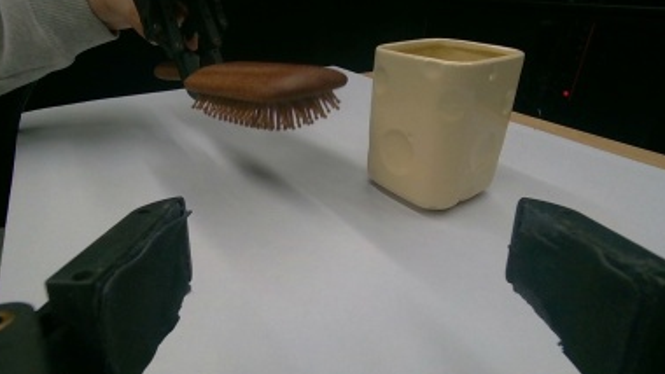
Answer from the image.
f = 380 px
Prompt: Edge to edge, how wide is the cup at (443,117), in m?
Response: 0.097 meters

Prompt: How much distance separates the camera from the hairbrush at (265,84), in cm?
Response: 25.6 centimeters

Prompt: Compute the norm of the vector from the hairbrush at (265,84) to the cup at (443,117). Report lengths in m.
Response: 0.118 meters

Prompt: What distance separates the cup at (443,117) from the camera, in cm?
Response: 23.7 centimeters

